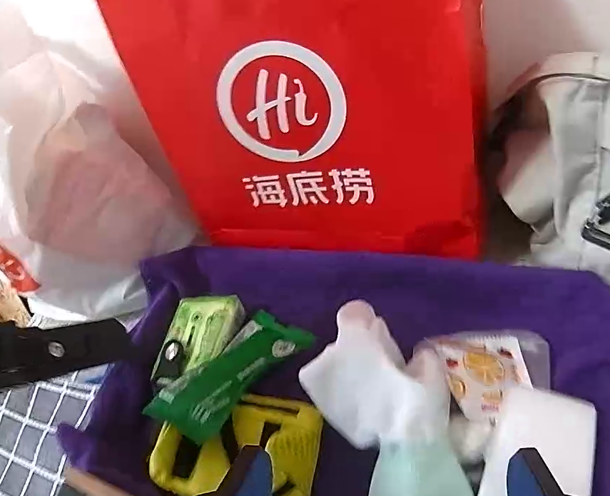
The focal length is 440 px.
* **farther target (the purple cloth at <403, 291>, the white sponge block at <553, 429>):** purple cloth
* **the purple cloth at <403, 291> to the white glove at <360, 377> straight line (centimetres):** 11.0
* **the red paper bag at <324, 98> camera depth (centimetres):** 25.2
* **camera range to the surface at <360, 290> (centimetres):** 31.8
* **the pale green sock at <417, 491> vs the surface at <252, 414> closest:** pale green sock at <417, 491>
* **camera depth of the white glove at <360, 377> (centimetres):** 20.9
* **the small orange-print packet at <489, 377> distance from lens (centimetres):** 22.4
* **depth difference (the surface at <38, 323> farther than the surface at <394, 354>) (centimetres):** 23.7
